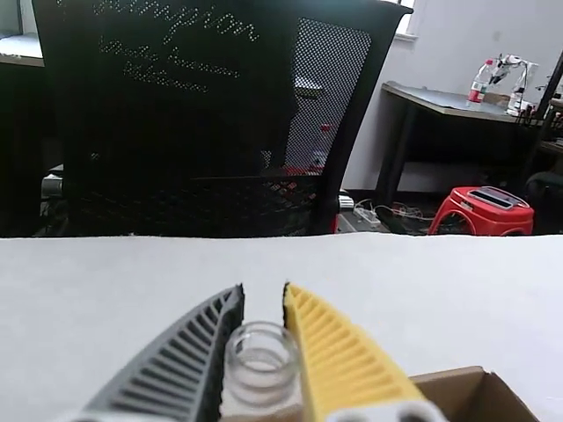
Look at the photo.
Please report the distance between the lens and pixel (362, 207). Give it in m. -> 2.02
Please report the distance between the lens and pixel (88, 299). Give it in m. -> 0.27
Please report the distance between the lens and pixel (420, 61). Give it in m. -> 1.86
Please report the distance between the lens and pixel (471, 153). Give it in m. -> 2.00
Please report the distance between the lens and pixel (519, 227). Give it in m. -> 1.40
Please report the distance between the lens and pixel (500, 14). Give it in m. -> 1.87
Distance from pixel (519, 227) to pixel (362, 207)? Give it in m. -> 0.75
